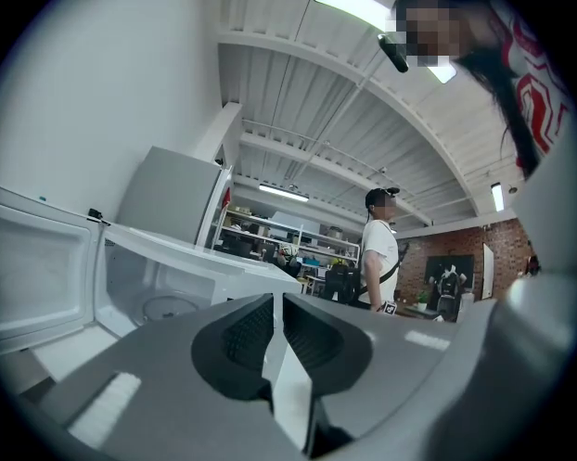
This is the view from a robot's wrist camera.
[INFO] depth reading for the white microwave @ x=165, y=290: 36.3 cm
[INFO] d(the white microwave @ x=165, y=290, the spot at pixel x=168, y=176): 60.4 cm
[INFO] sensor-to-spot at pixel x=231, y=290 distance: 21.1 cm
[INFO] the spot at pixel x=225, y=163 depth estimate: 173.5 cm
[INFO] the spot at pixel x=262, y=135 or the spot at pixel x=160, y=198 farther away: The spot at pixel x=262, y=135
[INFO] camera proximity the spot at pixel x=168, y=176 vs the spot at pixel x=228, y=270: The spot at pixel x=228, y=270
